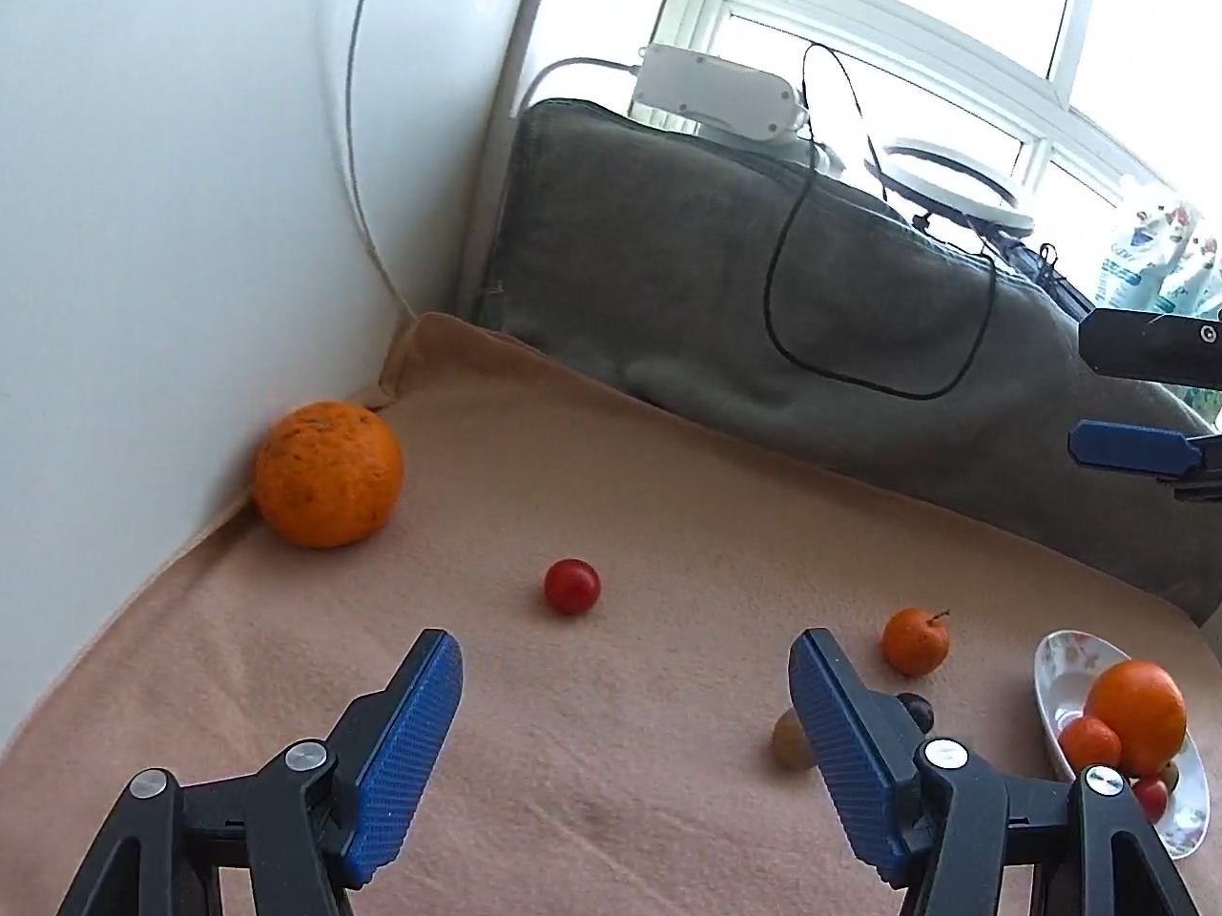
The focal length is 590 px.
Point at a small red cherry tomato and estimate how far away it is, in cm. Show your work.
Pixel: (572, 585)
Endpoints: (549, 566), (592, 609)
Size in the image = √((592 − 549)² + (609 − 566)²) = 61 px
Actual size ≈ 2.6 cm
Depth = focal length × actual size / size in the image = 590 × 2.6 / 61 = 25.1 cm
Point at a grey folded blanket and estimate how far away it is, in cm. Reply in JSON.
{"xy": [733, 260], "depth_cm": 35.2}
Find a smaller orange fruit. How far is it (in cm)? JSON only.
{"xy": [1088, 742], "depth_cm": 21.1}
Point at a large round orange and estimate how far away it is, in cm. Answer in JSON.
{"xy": [329, 474], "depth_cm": 22.2}
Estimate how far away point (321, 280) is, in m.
0.245
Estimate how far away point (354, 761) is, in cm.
7.1
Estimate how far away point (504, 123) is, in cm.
33.9
